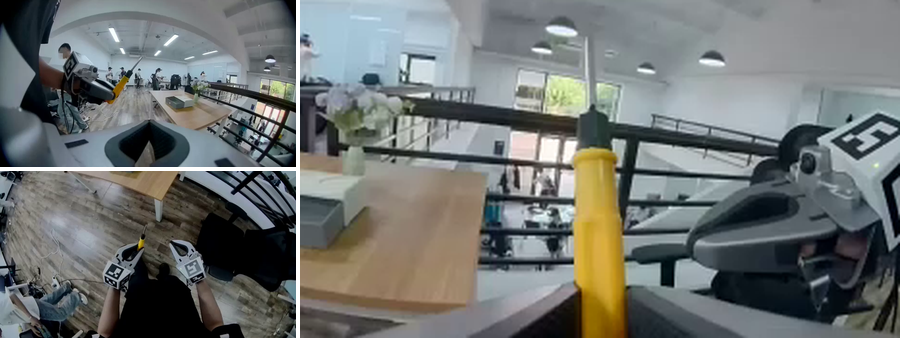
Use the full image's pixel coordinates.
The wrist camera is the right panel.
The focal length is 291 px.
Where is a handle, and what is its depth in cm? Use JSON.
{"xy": [600, 269], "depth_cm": 10.9}
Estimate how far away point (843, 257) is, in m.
0.188
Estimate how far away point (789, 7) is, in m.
4.508
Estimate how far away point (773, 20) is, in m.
4.864
